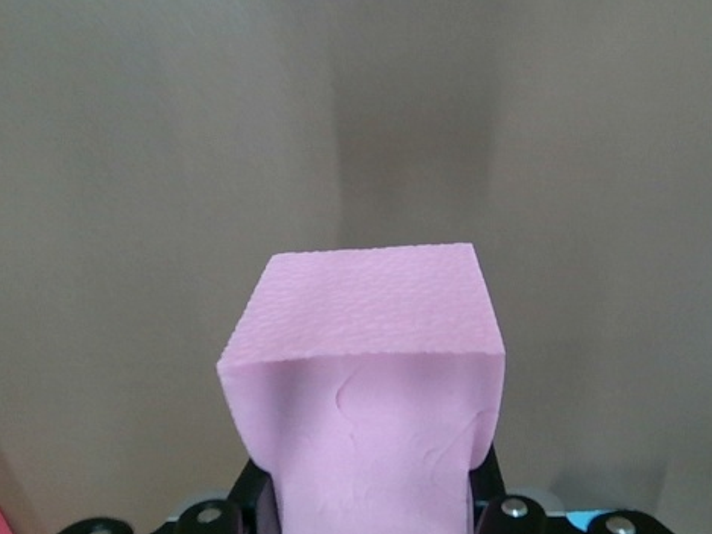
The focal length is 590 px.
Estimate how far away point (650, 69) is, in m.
0.249
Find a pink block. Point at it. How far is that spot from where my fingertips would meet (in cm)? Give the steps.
Where the fingertips would meet: pixel (376, 457), depth ≈ 16.4 cm
Pink block: pixel (362, 366), depth ≈ 12.2 cm
Forward = object depth − fingertip depth = 12.2 − 16.4 = -4.2 cm
Right of the fingertips ≈ 0.0 cm
Down from the fingertips ≈ -3.4 cm
Total distance = √(forward² + right² + down²) = √((-4.2)² + 0.0² + (-3.4)²) = 5.4 cm
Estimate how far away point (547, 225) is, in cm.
26.7
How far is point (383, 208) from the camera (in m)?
0.256
